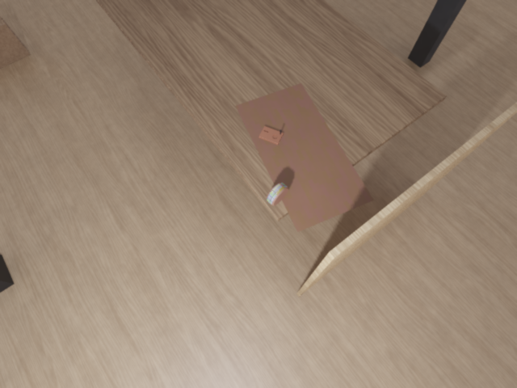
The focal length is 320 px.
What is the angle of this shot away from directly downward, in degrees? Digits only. 24
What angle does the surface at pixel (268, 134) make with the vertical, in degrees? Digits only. 90
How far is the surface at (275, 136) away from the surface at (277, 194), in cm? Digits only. 30.0
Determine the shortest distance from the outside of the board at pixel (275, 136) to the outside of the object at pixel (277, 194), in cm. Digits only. 19.5
